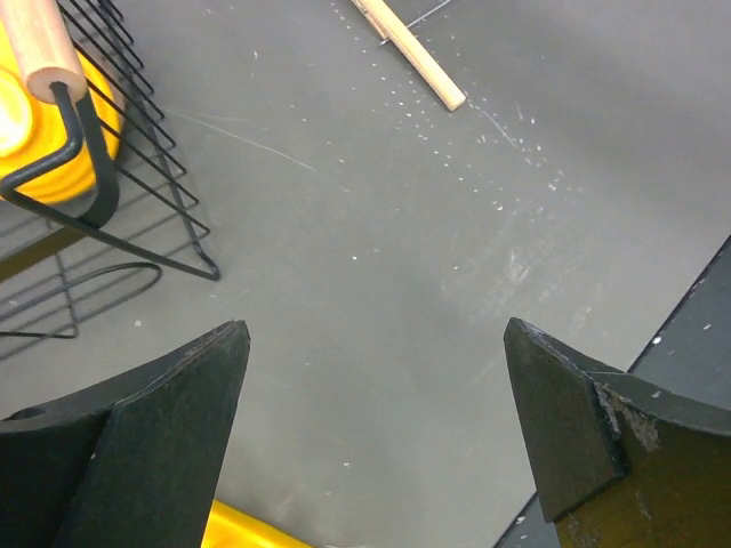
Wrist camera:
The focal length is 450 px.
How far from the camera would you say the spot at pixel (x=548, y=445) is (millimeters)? 111 mm
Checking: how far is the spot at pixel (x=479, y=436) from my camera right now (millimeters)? 292 mm
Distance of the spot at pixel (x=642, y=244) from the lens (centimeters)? 30.9 cm
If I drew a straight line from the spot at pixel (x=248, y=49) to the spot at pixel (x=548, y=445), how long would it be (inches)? 15.0 in
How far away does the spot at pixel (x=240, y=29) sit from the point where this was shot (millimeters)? 380 mm
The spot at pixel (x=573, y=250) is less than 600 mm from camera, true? yep
